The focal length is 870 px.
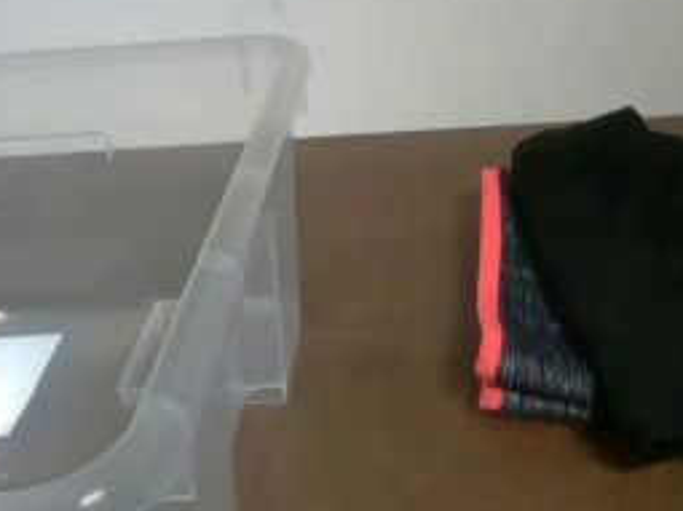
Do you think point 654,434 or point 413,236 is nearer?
point 654,434

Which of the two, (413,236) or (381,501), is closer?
(381,501)

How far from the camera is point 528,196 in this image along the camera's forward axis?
0.455 metres

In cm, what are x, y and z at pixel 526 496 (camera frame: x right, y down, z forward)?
(6.9, 8.9, 32.2)

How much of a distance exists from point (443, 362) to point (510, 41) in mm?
295

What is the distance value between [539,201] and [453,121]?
0.198 meters

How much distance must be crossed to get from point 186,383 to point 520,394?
19.7cm

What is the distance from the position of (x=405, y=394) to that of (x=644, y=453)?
10.2cm

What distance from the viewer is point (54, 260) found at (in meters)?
0.441

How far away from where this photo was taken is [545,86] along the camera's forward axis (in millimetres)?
615

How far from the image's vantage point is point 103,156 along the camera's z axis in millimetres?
410

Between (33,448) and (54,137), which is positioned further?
(54,137)

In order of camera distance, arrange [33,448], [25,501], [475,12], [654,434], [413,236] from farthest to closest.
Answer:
[475,12]
[413,236]
[33,448]
[654,434]
[25,501]

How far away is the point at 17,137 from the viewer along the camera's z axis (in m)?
0.409

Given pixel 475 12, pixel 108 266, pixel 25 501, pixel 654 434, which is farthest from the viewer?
pixel 475 12

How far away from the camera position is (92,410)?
385 millimetres

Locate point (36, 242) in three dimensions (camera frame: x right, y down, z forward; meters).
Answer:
(-0.151, -0.007, 0.436)

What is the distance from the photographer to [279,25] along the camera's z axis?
60.2 cm

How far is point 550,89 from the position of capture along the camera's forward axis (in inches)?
24.25

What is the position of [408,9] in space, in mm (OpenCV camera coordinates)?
(47, -170, 592)

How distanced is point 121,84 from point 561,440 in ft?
0.800

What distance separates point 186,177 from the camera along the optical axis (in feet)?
1.356

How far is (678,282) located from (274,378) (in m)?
0.184
